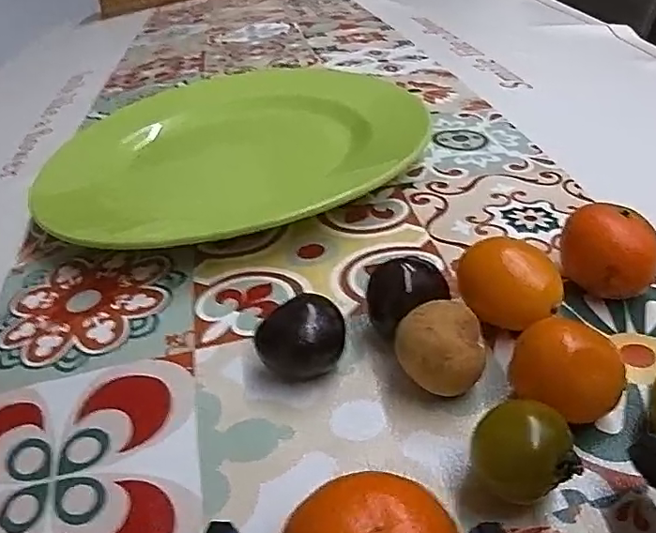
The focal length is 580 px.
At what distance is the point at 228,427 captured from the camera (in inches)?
6.73

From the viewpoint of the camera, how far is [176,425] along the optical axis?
17.3cm

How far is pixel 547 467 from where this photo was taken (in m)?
0.127

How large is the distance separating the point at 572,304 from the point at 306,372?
0.104 m

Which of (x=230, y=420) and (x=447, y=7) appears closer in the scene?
(x=230, y=420)

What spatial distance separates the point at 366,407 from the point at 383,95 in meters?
0.225

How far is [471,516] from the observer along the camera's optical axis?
0.138m

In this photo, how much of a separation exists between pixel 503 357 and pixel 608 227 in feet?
0.209

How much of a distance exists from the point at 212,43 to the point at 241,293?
1.527 feet

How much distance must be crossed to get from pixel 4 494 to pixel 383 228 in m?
0.185

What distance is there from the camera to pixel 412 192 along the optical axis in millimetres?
278

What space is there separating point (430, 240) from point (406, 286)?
0.065 metres

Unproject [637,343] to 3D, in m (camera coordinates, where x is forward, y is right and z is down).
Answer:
(0.185, 0.111, 0.024)

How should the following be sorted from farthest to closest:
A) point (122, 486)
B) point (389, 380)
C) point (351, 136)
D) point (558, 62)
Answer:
point (558, 62) → point (351, 136) → point (389, 380) → point (122, 486)

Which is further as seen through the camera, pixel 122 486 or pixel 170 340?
pixel 170 340

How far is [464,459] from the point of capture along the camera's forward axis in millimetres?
153

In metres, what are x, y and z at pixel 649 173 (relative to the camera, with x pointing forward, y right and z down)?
(0.293, 0.181, -0.062)

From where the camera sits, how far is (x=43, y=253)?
0.892 feet

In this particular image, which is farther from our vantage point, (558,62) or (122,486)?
(558,62)

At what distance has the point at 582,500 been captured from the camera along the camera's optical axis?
13.8cm

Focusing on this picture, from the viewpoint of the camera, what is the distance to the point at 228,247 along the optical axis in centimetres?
25.2

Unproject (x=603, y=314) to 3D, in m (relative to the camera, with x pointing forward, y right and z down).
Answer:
(0.199, 0.103, 0.015)

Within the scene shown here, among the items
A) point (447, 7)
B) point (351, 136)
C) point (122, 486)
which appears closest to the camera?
point (122, 486)
